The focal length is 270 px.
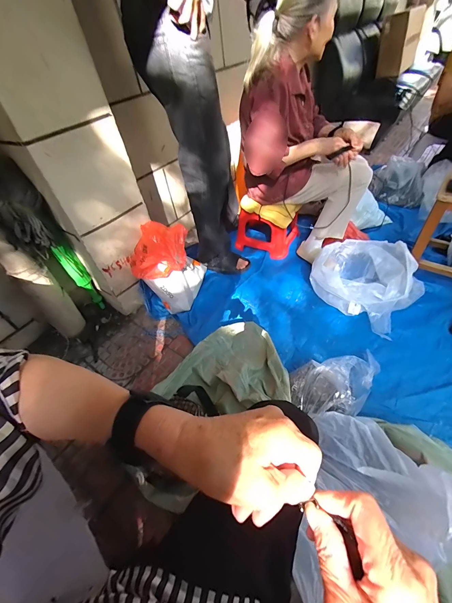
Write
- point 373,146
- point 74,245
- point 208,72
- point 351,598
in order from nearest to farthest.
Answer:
point 351,598 < point 208,72 < point 74,245 < point 373,146

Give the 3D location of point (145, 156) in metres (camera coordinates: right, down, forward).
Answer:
(-0.374, -0.671, 1.237)

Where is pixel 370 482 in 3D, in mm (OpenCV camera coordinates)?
(310, 389, 577)

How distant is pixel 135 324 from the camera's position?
3.875ft

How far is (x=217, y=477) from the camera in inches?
7.19

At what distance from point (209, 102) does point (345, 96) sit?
1.617m

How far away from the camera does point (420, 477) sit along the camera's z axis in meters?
0.551

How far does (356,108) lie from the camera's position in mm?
2027

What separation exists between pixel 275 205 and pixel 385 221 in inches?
27.05

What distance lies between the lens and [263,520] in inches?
8.32

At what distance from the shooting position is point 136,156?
1.199 metres

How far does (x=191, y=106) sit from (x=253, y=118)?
0.810 feet

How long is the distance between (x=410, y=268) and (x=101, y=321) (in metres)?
1.297

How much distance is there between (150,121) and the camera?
3.914 ft

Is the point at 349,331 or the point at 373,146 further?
the point at 373,146

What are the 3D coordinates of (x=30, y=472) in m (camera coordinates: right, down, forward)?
(-0.168, 0.147, 0.230)

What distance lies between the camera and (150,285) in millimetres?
1101

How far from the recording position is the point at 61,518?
546 millimetres

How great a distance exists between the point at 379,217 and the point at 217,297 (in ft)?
3.248

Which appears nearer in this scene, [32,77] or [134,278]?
[32,77]

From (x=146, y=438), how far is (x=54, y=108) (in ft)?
3.486

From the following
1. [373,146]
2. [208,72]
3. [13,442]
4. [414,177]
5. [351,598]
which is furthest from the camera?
[373,146]

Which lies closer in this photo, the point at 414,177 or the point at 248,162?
the point at 248,162
